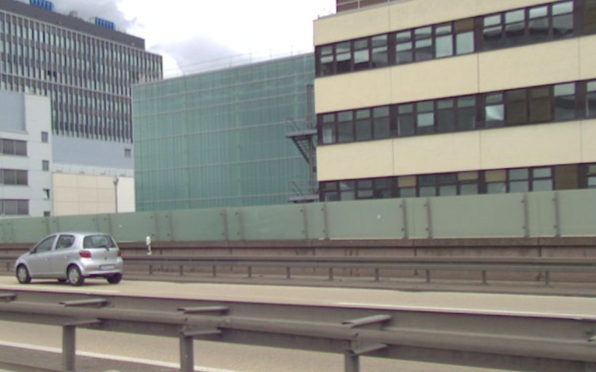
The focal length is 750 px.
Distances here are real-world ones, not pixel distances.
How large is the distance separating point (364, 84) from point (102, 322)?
138 feet

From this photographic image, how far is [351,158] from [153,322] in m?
41.8

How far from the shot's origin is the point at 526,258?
55.5 ft

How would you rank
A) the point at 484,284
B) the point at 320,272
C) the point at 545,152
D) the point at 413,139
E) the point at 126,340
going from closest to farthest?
the point at 126,340
the point at 484,284
the point at 320,272
the point at 545,152
the point at 413,139

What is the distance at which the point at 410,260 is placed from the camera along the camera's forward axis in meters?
18.4

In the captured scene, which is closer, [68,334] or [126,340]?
[126,340]

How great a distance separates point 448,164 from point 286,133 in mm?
16896

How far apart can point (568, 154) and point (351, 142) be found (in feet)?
39.8

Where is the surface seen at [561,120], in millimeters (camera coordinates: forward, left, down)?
(42236, -13561, -3227)

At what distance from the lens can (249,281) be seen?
2023 centimetres

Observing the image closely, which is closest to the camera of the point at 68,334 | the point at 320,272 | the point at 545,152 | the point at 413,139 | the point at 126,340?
the point at 126,340

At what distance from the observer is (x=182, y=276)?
22.6 m

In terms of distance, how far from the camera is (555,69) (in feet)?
139

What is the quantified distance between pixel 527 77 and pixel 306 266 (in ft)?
88.6

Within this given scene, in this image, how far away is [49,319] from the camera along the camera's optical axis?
6603 mm

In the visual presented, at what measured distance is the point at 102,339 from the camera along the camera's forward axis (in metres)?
8.55

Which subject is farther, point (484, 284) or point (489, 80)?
point (489, 80)

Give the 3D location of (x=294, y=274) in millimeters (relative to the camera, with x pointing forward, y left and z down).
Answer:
(21597, 158, 2479)

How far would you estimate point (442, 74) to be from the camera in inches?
1776

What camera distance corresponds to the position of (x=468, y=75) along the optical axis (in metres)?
44.5

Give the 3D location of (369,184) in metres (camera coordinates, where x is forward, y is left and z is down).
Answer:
(47.00, -4.19, -0.05)

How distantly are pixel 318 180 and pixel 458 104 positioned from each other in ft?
30.9

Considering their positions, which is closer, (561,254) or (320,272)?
(561,254)
